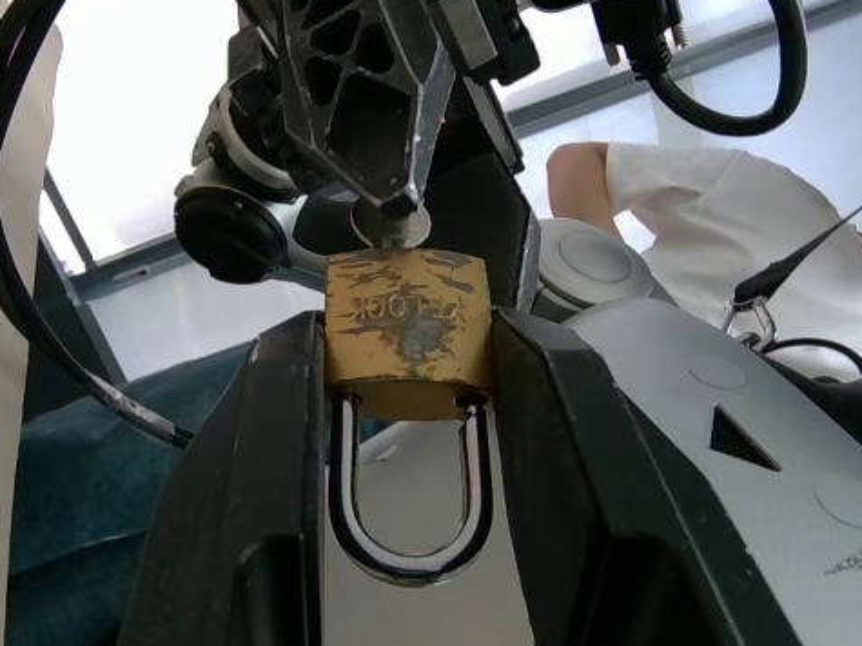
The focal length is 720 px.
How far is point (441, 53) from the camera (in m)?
0.113
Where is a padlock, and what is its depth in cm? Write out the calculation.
Position in the image: (409, 313)
Edge pixels: (407, 250), (413, 584)
Size in pixels = √((413 − 407)² + (584 − 250)²) = 334 px
True size ≈ 4.3 cm
Depth = focal length × true size ÷ size in pixels = 720 × 4.3 ÷ 334 = 9.3 cm
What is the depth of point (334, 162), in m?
0.104
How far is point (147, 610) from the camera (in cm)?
5.8
